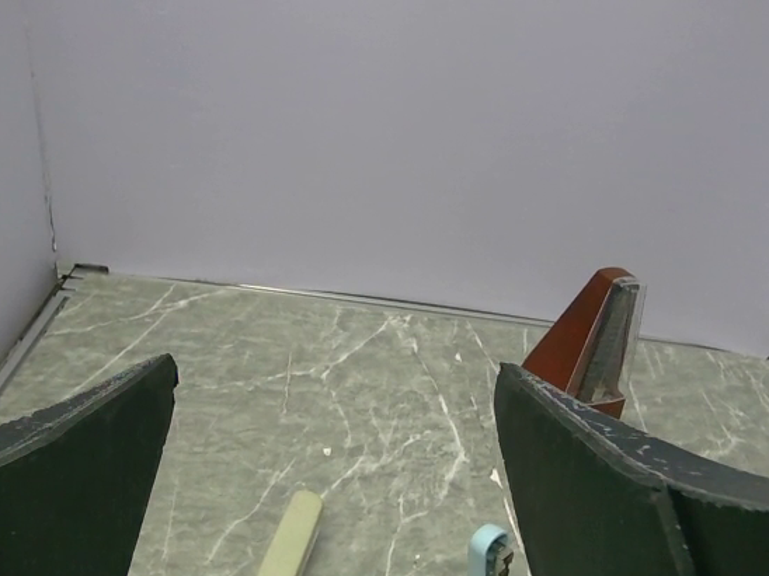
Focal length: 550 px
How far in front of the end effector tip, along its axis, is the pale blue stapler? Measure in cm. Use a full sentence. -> The gripper's remaining advance to be level with the pale blue stapler is 2.6cm.
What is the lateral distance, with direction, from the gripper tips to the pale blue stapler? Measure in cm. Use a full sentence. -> For the fingers to line up with the pale blue stapler, the hand should shift 9.7cm right.
